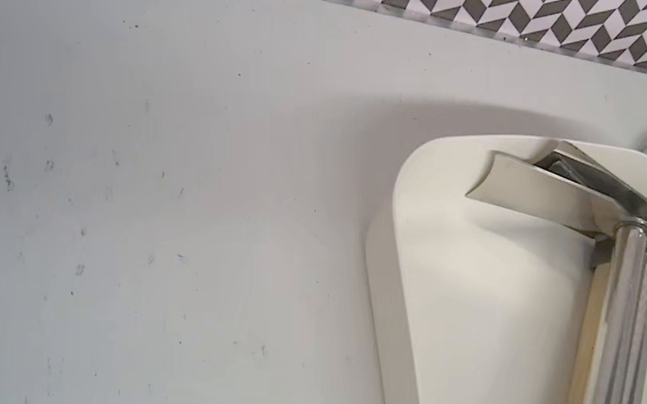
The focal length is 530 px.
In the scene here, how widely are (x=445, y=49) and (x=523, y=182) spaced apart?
0.534 feet

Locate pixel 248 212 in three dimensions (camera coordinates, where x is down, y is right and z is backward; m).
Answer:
(0.008, -0.051, -0.384)

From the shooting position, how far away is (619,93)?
55.5 centimetres

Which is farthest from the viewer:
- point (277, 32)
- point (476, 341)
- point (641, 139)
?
point (641, 139)

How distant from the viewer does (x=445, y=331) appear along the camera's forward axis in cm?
38.6

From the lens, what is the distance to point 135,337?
33.1 cm

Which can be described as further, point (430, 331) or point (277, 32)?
point (277, 32)

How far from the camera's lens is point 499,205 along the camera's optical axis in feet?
1.429

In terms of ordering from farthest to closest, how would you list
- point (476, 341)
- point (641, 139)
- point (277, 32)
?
point (641, 139) > point (277, 32) > point (476, 341)

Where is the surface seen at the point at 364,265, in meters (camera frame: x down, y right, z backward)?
(0.045, 0.032, -0.392)

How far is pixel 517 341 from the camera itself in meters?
0.401

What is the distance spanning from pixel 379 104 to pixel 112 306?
0.846 feet

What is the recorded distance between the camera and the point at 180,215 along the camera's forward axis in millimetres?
369

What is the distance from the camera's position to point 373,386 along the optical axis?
14.04 inches

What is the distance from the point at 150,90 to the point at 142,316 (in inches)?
6.20

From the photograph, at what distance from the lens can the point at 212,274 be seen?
358mm

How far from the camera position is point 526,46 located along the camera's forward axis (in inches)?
22.16

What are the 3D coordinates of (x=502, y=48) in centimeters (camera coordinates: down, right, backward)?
(-14.4, 18.2, -52.9)

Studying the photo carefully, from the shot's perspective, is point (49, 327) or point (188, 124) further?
point (188, 124)

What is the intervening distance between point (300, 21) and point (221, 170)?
156mm

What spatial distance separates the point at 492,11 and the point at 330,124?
23.2cm

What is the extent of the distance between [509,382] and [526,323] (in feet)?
0.157

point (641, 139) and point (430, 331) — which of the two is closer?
point (430, 331)
